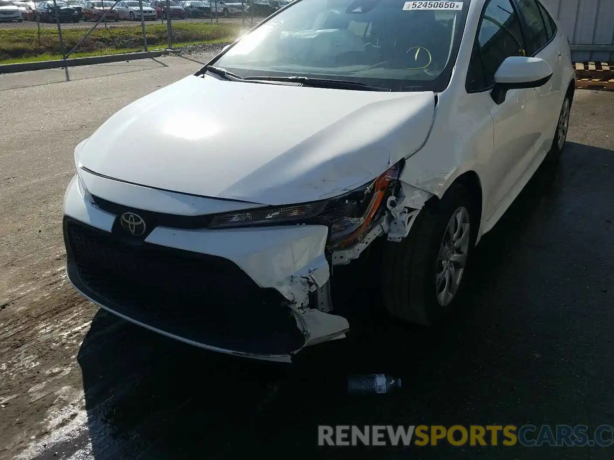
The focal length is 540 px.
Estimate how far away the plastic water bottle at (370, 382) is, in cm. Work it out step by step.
Endpoints: (347, 383), (401, 383)
True size ≈ 23.9 cm
Size in pixels = 401 - 347 = 54 px
Depth = focal length * true size / size in pixels = 540 * 23.9 / 54 = 239.0 cm
